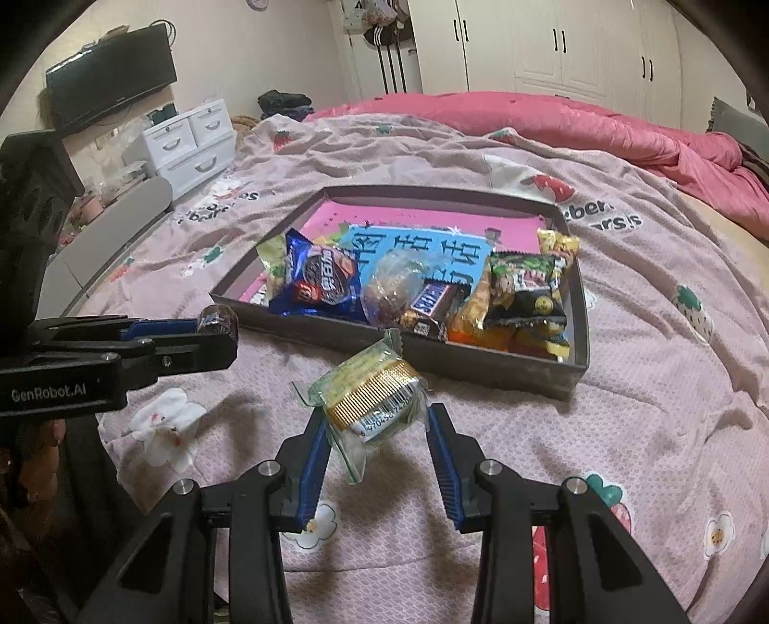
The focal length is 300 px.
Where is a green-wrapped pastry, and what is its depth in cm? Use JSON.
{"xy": [370, 391], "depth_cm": 10.3}
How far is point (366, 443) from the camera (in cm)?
9.9
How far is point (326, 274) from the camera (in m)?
0.207
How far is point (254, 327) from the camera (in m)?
0.240
